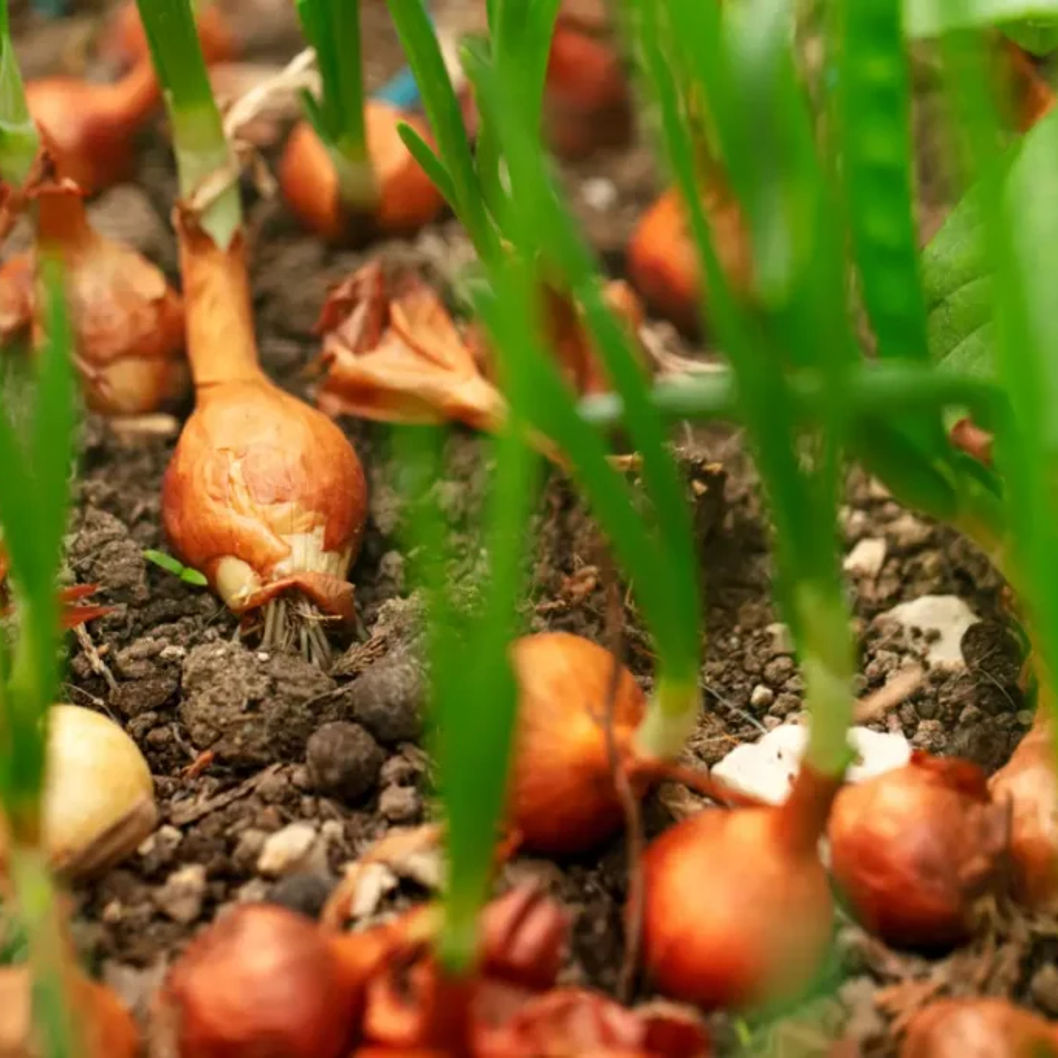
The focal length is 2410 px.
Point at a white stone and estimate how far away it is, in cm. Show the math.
Position in the image: (784, 761)
Edges: (713, 772), (910, 747)
Span in pixels = sqrt((910 - 713)^2 + (772 - 747)^2) = 199 px
Real span: about 2.2 cm
Distance = focal length * real span / span in pixels = 2410 * 2.2 / 199 = 26.6 cm
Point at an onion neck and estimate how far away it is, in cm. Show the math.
Position in the image: (217, 307)
Edges: (182, 206), (231, 381)
Span in pixels = sqrt((231 - 182)^2 + (381 - 206)^2) = 182 px
Real span: about 2.4 cm
Distance = focal length * real span / span in pixels = 2410 * 2.4 / 182 = 31.8 cm
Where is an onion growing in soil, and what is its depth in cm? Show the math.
Position in the image: (257, 470)
Edges: (182, 209), (312, 657)
Span in pixels = sqrt((312 - 182)^2 + (657 - 209)^2) = 466 px
Real span: about 5.5 cm
Distance = focal length * real span / span in pixels = 2410 * 5.5 / 466 = 28.4 cm
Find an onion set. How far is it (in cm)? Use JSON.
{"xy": [96, 307], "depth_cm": 31.1}
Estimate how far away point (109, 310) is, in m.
0.311
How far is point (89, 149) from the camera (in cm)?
34.6
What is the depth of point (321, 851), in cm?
25.8
